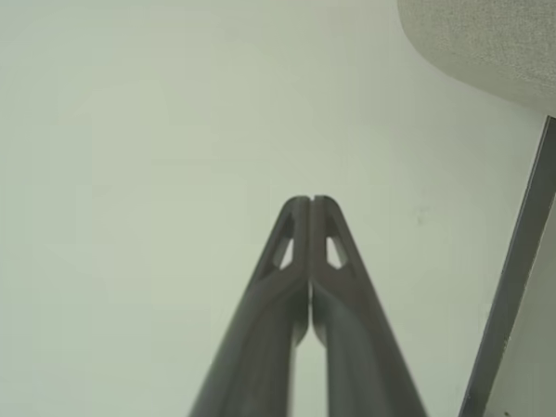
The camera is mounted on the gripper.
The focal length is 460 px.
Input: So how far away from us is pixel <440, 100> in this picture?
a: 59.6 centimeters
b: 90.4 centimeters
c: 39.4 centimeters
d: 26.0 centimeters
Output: a
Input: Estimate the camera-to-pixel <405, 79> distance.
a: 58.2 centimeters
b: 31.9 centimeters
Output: a
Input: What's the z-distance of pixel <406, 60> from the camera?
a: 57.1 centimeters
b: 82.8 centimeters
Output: a
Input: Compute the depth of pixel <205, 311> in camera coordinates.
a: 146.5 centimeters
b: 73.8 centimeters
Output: b
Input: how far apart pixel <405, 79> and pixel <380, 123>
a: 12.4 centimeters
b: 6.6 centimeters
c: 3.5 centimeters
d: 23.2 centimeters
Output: b
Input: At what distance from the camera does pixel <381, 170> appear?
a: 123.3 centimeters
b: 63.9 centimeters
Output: b
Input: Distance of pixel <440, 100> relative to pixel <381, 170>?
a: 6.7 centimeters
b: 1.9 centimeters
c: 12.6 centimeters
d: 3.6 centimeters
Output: c
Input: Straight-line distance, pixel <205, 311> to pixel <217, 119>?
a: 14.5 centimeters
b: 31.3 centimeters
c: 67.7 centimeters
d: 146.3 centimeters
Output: b
